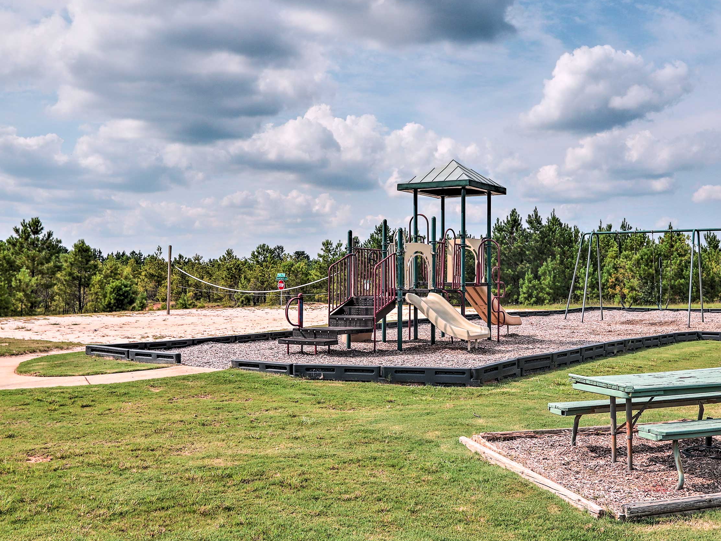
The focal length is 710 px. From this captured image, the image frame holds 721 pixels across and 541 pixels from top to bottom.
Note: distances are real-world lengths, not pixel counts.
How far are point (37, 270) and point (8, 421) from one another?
40.3 m

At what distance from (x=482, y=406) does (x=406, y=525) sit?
4.42 metres

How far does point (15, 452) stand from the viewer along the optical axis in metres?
6.79

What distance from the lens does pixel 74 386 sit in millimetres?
10922

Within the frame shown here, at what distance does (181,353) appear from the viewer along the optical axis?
14716mm

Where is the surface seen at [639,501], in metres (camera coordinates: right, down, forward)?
(1.97, 1.63, 4.84)

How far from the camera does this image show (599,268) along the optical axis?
20.2m

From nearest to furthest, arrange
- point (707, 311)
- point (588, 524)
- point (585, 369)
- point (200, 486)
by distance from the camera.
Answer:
point (588, 524) → point (200, 486) → point (585, 369) → point (707, 311)

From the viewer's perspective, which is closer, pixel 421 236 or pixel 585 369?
pixel 585 369

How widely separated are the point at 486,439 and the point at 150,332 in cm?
1544

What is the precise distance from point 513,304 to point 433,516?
39626mm

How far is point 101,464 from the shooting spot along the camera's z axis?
6295 mm

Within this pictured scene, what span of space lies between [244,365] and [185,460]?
20.3 feet

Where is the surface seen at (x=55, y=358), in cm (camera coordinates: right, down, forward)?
(-584, 169, 1433)

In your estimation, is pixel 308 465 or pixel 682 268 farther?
pixel 682 268

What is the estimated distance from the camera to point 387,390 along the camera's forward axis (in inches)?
410

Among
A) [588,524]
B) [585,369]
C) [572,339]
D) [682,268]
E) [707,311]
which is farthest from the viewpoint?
[682,268]

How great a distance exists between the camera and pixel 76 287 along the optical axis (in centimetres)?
4749

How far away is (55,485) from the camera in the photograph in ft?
18.7

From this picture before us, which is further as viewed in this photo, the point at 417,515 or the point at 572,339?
the point at 572,339

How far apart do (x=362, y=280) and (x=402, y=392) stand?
5777 mm

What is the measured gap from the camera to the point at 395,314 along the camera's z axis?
27.8 metres

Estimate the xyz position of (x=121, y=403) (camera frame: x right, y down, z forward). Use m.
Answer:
(-3.07, 1.72, 9.55)
